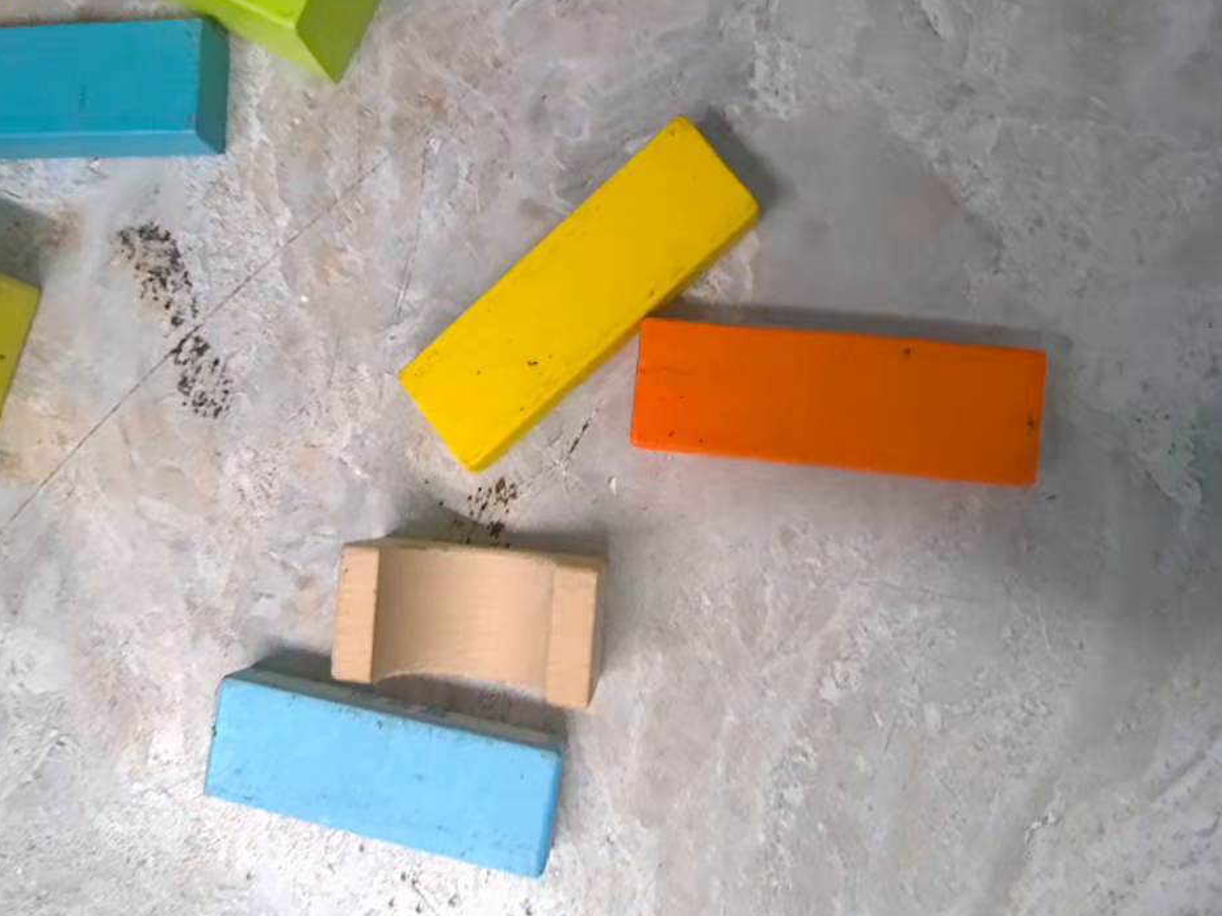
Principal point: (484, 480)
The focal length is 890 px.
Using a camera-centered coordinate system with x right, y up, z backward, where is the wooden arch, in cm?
(-1.0, -3.3, -21.7)
